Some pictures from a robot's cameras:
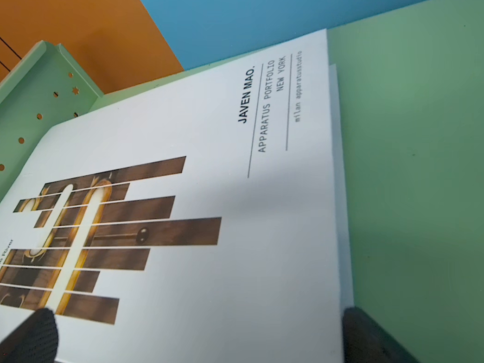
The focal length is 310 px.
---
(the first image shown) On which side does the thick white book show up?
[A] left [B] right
A
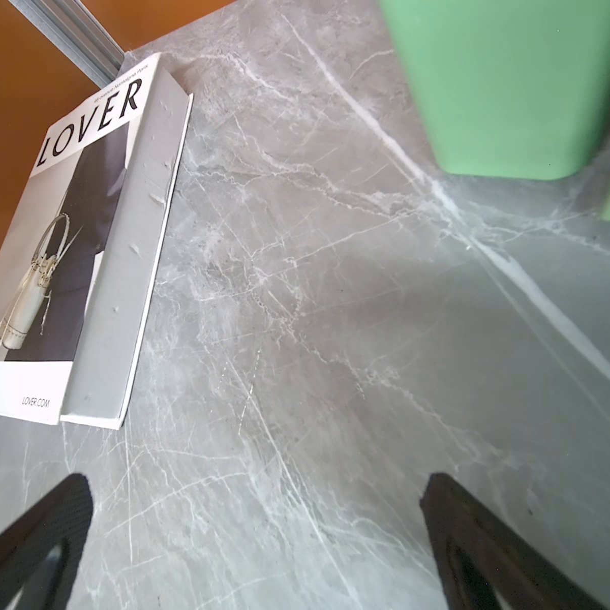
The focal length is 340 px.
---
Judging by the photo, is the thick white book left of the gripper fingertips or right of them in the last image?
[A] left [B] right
A
